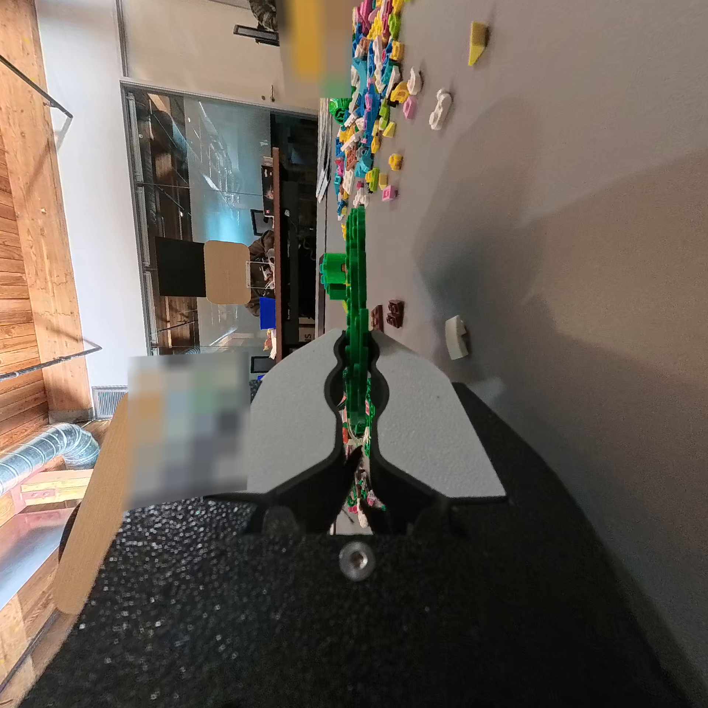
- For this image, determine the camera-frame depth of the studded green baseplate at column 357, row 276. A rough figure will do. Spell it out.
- twelve centimetres
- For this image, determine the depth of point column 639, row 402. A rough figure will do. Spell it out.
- six centimetres
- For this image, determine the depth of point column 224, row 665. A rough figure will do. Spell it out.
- four centimetres
